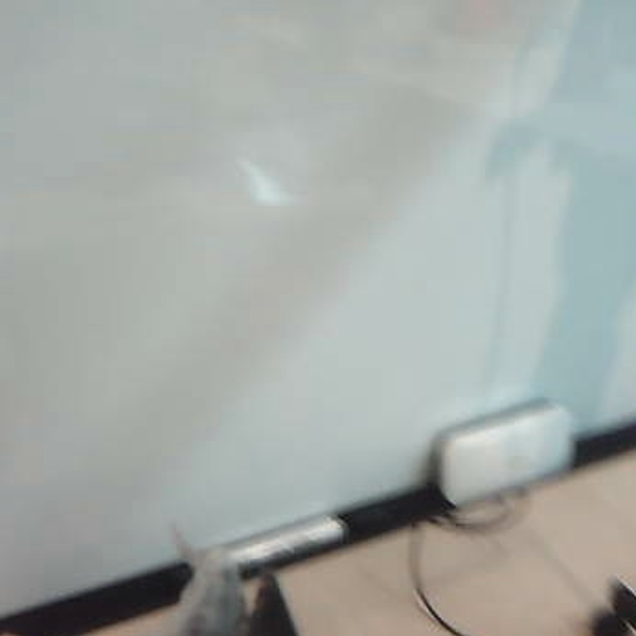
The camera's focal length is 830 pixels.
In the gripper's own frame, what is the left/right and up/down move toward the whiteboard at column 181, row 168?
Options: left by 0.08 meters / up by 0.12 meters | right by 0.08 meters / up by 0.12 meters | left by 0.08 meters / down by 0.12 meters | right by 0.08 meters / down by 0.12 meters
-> left by 0.08 meters / down by 0.12 meters
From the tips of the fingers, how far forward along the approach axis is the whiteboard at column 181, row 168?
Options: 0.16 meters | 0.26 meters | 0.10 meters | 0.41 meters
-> 0.41 meters
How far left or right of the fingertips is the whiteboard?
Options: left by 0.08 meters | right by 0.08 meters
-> left by 0.08 meters
